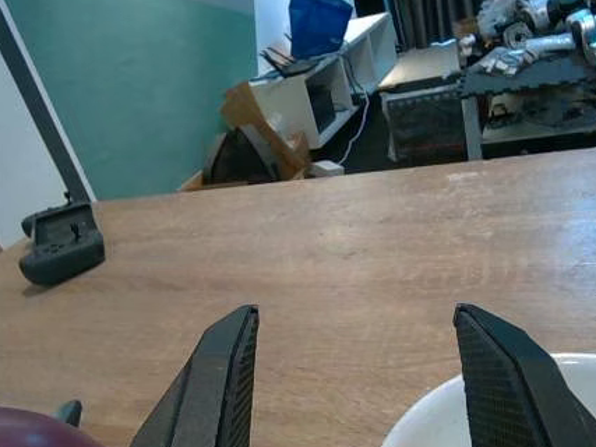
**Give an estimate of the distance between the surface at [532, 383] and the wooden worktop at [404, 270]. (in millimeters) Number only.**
359

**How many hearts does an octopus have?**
Three hearts

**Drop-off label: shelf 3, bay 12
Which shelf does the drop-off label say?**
Shelf 3

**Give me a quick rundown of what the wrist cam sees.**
The gripper's two dark ribbed fingers are over a wooden table, with part of a white round dish at the lower right and a dark red rounded object at the lower left. A black handheld controller sits at the table's left edge. Behind it are a green wall panel, white shelving and some cluttered equipment.

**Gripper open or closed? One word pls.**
Open

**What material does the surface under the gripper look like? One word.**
Wood

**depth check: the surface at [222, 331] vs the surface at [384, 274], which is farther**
surface at [384, 274]

